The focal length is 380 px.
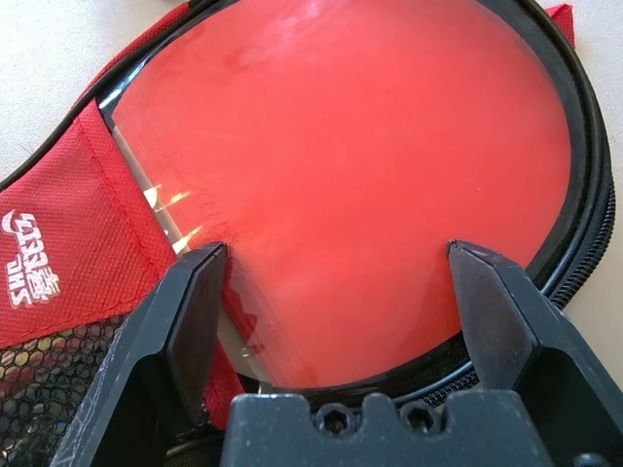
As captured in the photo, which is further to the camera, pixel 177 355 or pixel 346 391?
pixel 346 391

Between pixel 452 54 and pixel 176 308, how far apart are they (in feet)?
0.411

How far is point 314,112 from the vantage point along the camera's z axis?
13.3 centimetres

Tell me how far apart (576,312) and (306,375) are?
3.16 inches

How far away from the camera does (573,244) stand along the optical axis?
0.111 m

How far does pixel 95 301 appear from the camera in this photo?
0.112m

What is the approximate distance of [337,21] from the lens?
0.142m

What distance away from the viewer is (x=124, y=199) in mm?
118

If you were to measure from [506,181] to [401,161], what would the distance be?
34mm

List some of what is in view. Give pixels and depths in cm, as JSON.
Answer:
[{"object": "ping-pong paddle", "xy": [361, 165], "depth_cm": 12.7}]

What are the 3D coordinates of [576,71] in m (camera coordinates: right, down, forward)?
(0.092, -0.056, 0.130)

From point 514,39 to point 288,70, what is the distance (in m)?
0.082

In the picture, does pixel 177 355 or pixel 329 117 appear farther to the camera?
pixel 329 117

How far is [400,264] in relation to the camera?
11.7cm

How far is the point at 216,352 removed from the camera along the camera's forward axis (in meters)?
0.108

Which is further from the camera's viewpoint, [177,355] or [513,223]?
[513,223]

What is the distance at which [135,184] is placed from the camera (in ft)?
0.398

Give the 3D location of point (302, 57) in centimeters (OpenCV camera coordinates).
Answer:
(-0.2, -6.5, 13.9)
